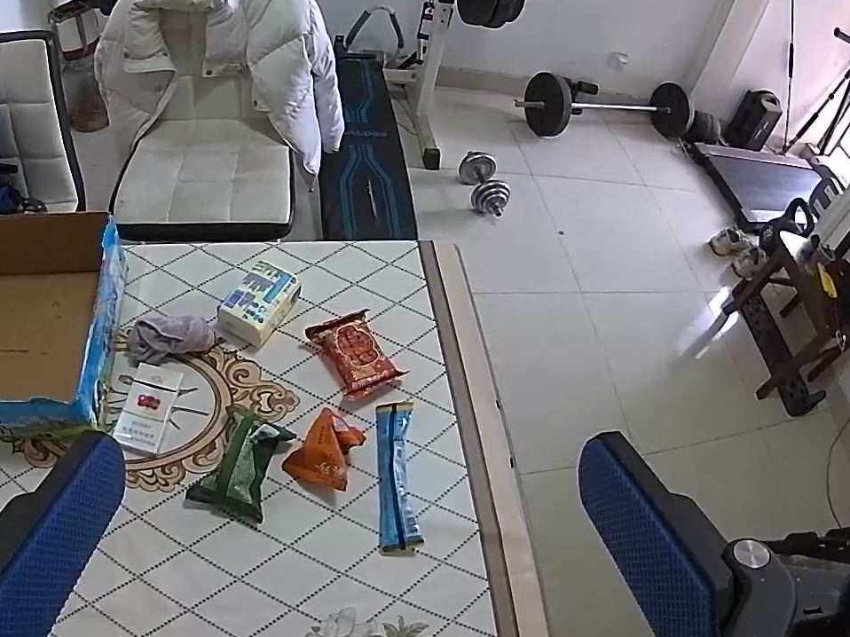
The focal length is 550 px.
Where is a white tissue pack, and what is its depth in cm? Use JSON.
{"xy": [259, 304], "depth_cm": 63.6}
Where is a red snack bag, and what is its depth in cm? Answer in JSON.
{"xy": [357, 356], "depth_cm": 62.9}
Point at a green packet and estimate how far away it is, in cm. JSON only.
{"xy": [237, 468], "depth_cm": 50.8}
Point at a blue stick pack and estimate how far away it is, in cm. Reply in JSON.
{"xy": [397, 480], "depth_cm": 53.8}
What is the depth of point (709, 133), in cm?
231.0
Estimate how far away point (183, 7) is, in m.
1.106
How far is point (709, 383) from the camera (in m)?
1.516
